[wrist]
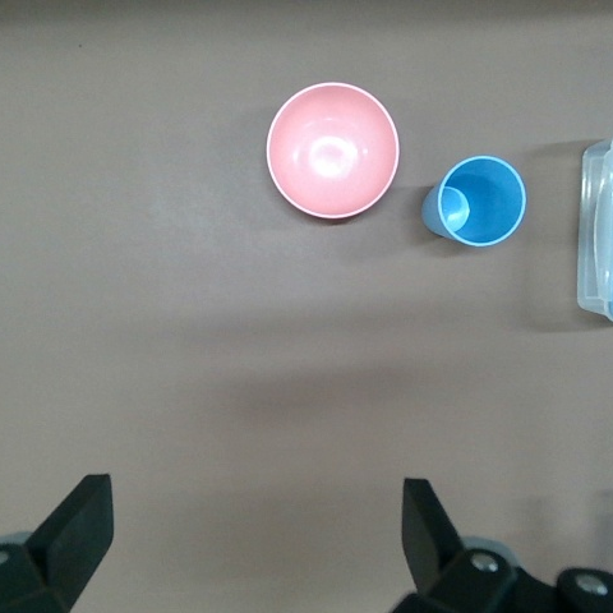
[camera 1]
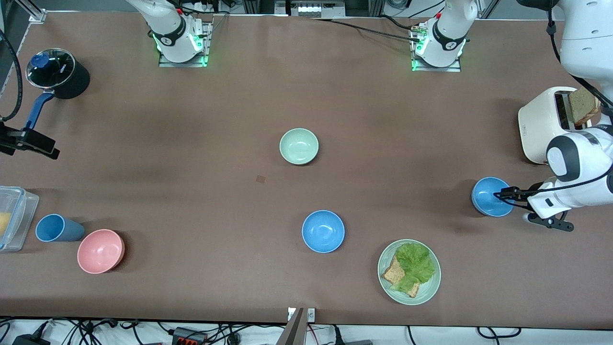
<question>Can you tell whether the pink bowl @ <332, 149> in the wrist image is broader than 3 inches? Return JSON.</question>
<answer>{"value": true}</answer>
